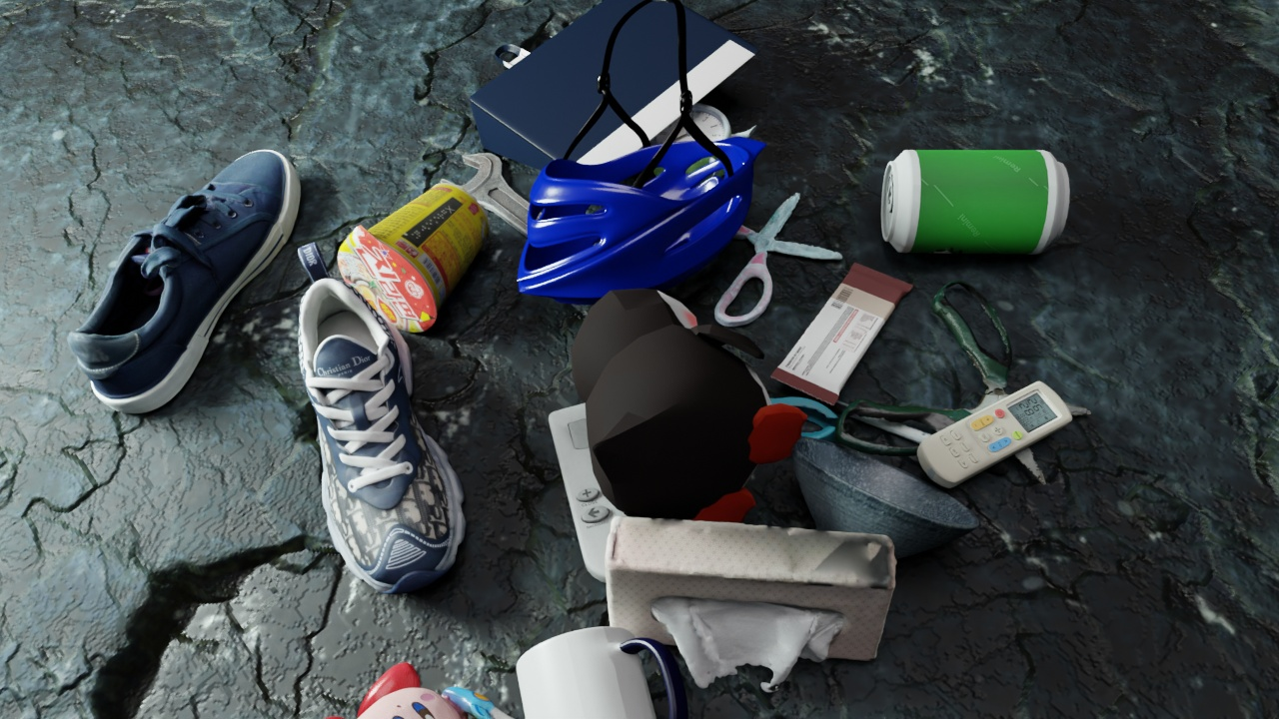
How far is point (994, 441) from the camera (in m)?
0.664
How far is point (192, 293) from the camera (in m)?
0.747
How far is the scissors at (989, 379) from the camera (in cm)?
72.4
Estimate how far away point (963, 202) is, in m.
0.745
